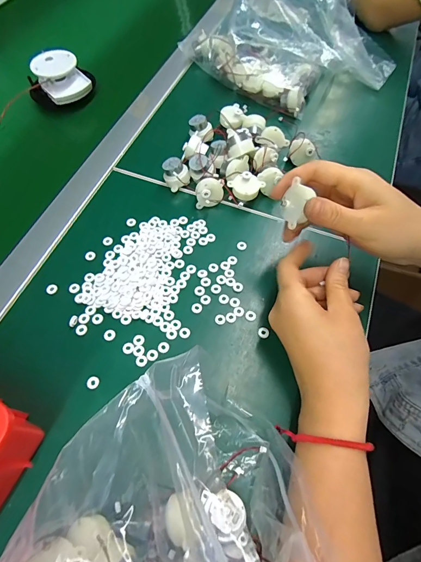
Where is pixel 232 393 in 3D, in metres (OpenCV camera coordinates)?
(0.020, 0.102, 0.292)

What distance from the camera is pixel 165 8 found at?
4.154ft

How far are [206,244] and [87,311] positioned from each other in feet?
0.484

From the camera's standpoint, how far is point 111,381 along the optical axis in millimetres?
297

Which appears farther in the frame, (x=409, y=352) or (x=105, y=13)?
(x=105, y=13)

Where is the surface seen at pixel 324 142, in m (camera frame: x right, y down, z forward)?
(0.164, -0.198, 0.463)

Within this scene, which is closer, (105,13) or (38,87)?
(38,87)

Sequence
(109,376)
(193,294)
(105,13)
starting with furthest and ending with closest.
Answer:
1. (105,13)
2. (193,294)
3. (109,376)

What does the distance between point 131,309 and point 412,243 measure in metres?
0.261

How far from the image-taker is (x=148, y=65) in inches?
57.43

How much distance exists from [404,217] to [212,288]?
185mm

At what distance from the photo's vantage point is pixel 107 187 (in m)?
0.413

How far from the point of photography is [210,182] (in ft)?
1.227

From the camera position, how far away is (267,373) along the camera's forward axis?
0.309m

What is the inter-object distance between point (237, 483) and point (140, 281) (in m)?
0.204

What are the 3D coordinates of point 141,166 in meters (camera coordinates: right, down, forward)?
(-0.091, -0.151, 0.427)

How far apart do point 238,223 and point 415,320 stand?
338 millimetres

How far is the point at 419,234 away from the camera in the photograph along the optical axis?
0.869ft

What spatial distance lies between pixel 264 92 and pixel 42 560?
0.561 metres

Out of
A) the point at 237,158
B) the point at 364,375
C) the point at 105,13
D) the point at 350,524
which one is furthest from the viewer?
the point at 105,13

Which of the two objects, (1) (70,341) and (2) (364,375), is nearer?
(2) (364,375)

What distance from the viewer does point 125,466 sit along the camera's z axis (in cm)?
17.1

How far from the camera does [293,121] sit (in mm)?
470
